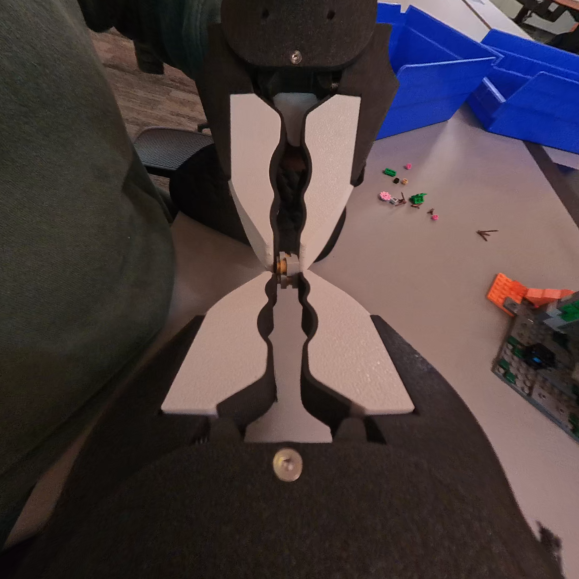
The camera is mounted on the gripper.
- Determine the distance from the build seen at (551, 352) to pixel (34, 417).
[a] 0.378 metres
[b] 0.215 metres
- a
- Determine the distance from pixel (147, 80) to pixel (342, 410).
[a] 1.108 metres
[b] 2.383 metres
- b
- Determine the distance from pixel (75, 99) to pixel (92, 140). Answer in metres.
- 0.018 metres.
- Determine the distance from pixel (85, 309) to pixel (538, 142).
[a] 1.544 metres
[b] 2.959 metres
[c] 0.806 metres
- c
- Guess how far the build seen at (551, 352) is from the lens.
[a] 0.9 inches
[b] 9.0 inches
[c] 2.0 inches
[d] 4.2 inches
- b
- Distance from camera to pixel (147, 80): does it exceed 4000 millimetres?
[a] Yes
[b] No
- b
